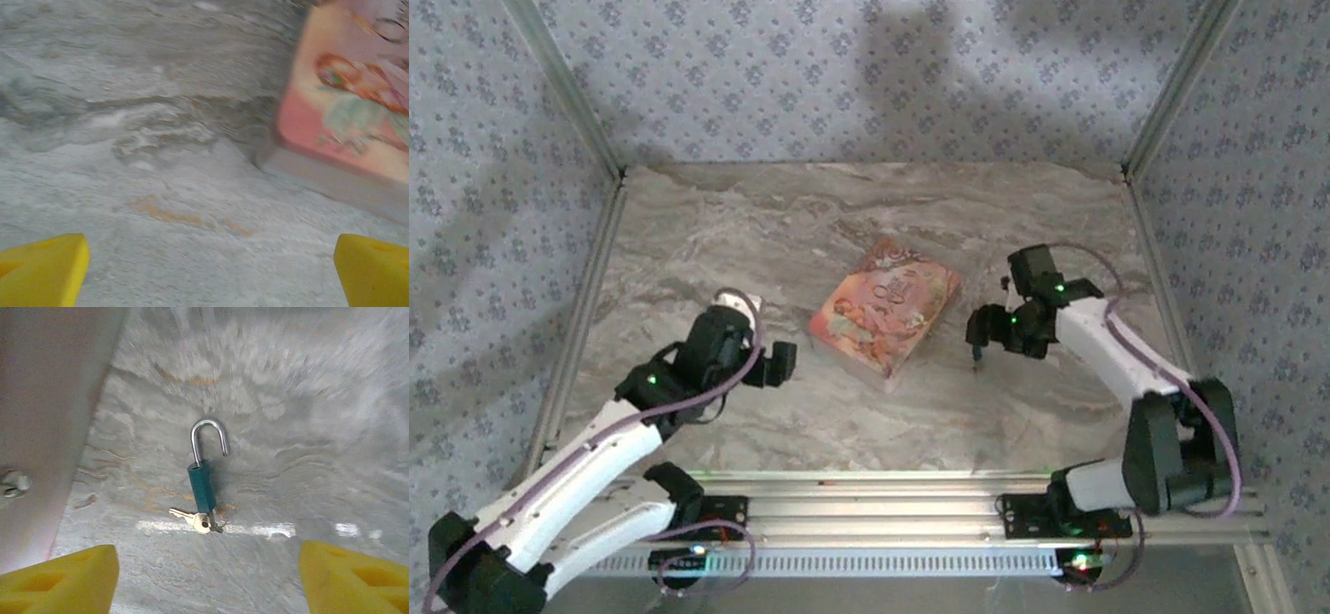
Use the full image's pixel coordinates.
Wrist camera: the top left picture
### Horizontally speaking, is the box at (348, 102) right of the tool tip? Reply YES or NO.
YES

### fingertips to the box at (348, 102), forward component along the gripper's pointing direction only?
about 116mm

